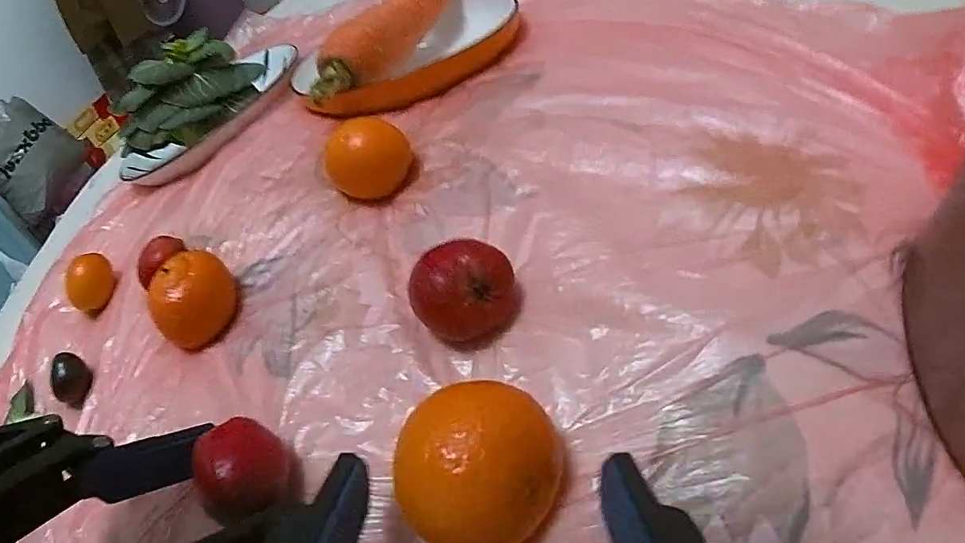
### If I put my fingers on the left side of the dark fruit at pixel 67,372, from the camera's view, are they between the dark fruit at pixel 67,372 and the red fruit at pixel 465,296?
no

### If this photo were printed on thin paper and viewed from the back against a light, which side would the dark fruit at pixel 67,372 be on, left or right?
right

